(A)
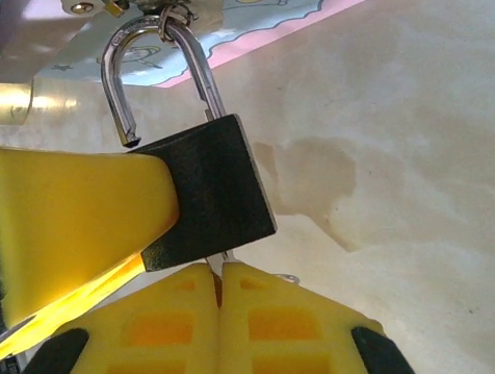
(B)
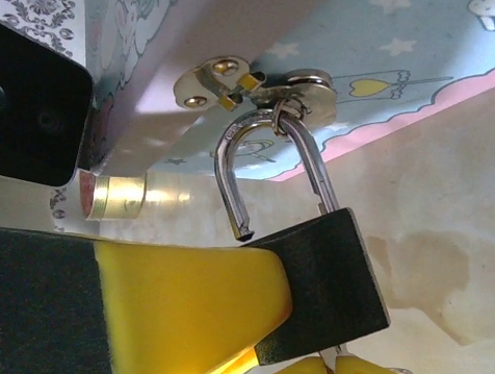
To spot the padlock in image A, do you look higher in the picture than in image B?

Yes

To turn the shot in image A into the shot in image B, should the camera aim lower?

No

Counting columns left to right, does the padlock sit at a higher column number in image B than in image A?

Yes

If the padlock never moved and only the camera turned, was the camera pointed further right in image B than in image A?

No

